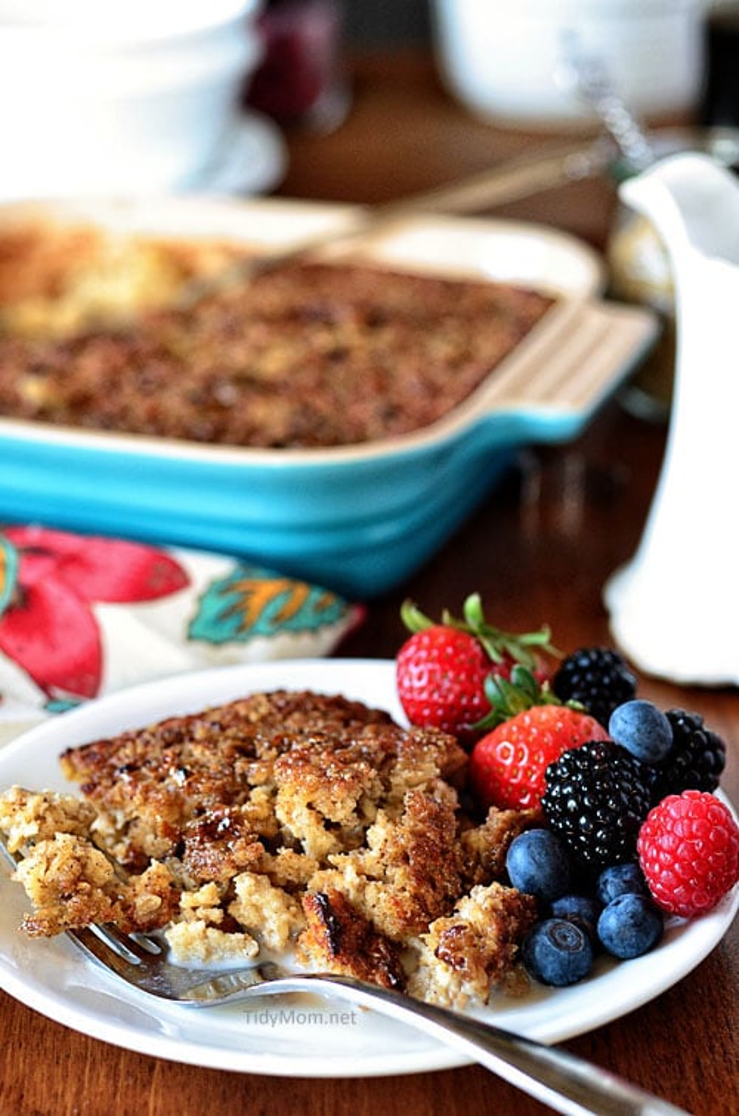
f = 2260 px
- Work out how far the strawberry located at (458,667) is from the blackberry located at (597,803). I need it in cm.
- Roughly 7.1 cm.
- Checking: how far is the blueberry located at (540,865) from my camera right now? I need it in cm.
- Roughly 56.0 cm.
- How far away from the viewer does the strawberry located at (458,667) sit? I need it in cm.
- Roughly 62.0 cm.
- Would you say the blackberry located at (597,803) sits under 85 cm away from the camera? (Y/N)
- Y.
- I'd like to know the distance between point (729,631) and the blueberry located at (540,865). I need it in cm.
- Roughly 15.3 cm.
